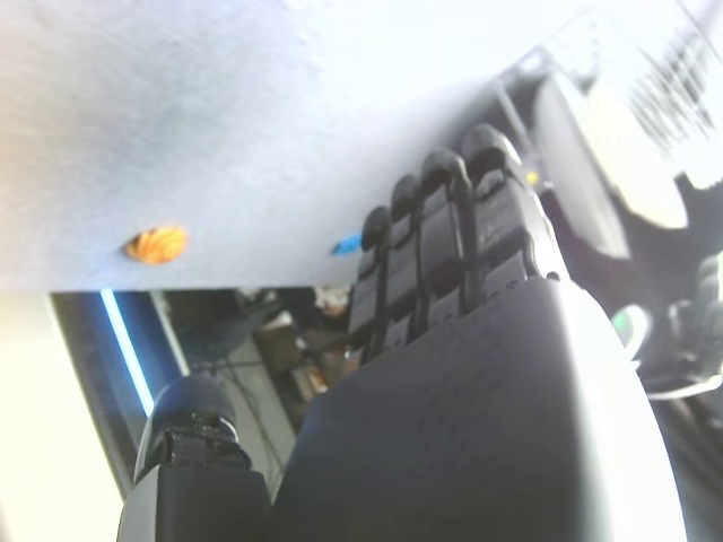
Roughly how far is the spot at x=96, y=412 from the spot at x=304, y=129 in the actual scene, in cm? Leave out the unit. 45
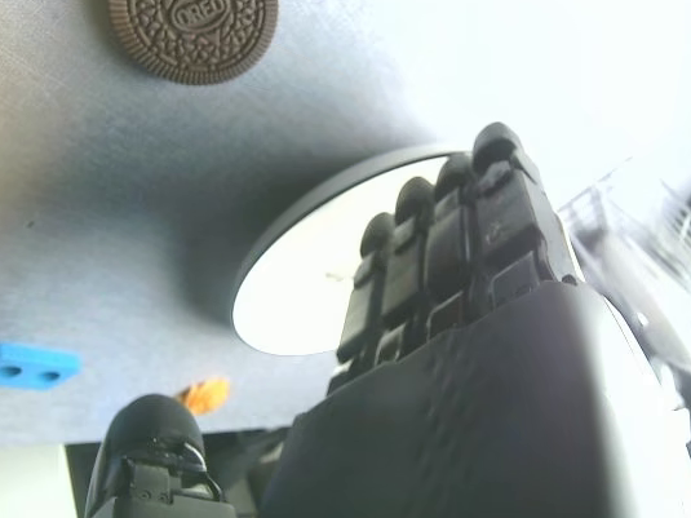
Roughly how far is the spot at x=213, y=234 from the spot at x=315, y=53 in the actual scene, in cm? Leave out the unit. 10
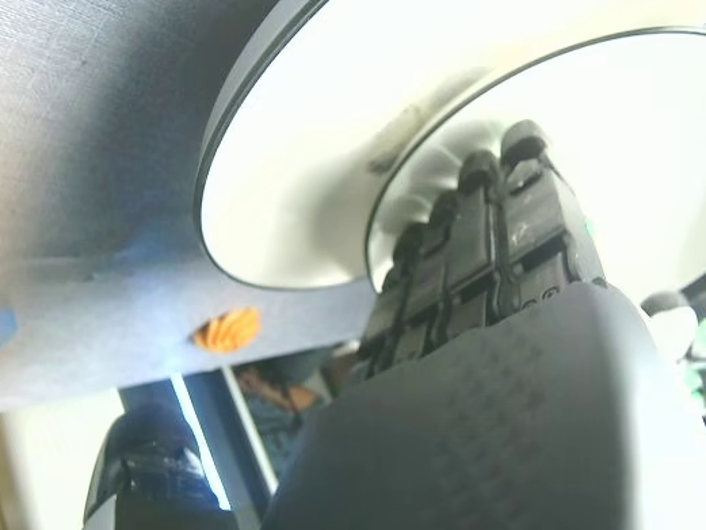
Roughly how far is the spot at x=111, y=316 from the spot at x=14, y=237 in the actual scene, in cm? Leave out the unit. 8
